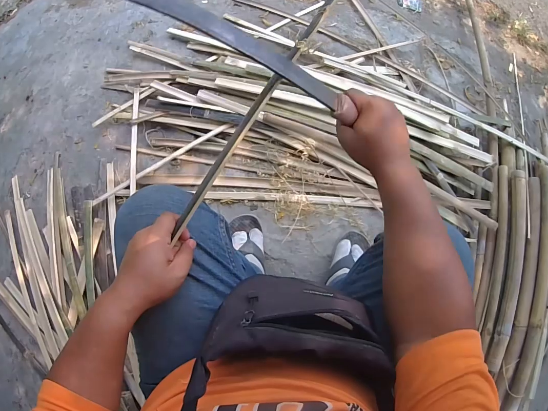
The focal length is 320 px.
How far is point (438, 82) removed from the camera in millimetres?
934

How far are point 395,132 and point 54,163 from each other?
91.0 cm

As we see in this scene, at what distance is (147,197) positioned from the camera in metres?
0.414

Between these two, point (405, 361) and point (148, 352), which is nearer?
point (405, 361)

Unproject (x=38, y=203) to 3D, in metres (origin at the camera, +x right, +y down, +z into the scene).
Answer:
(-0.698, -0.010, 0.749)

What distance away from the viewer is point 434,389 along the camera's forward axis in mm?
244

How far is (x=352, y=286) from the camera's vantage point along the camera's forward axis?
43.9 centimetres

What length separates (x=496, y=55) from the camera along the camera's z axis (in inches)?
39.24

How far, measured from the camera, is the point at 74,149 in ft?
2.647

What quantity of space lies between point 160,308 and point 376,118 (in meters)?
0.370

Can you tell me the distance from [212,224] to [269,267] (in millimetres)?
369

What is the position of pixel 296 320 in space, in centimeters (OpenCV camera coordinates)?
(2.7, 12.7, 33.6)

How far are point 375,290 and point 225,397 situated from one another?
25.5 centimetres

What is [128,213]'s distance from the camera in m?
0.404

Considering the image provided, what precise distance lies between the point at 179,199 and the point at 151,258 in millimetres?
116

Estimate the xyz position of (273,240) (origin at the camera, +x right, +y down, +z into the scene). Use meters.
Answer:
(-0.001, 0.087, 0.796)

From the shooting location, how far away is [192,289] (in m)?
0.398

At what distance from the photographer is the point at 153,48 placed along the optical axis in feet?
2.999

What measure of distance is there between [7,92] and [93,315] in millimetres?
1156
